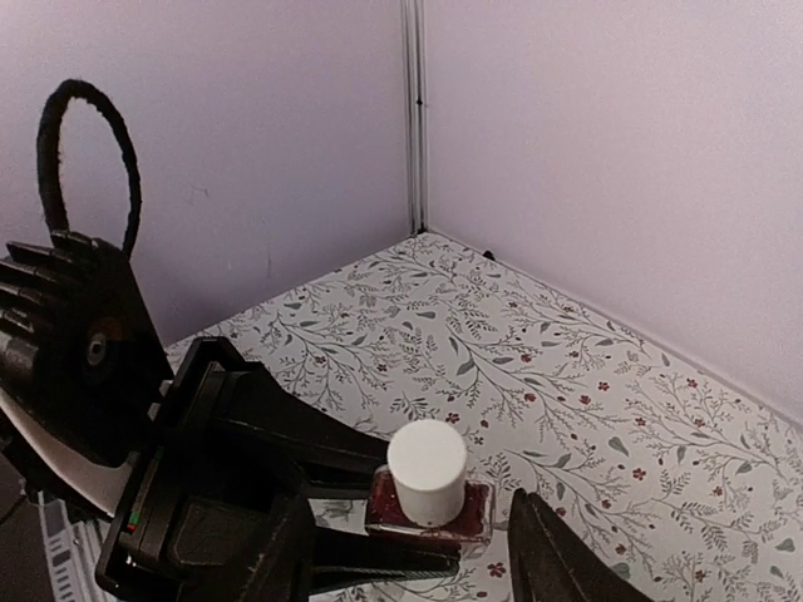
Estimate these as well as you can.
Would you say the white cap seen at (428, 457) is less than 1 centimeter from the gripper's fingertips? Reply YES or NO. NO
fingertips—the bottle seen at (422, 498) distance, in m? 0.02 meters
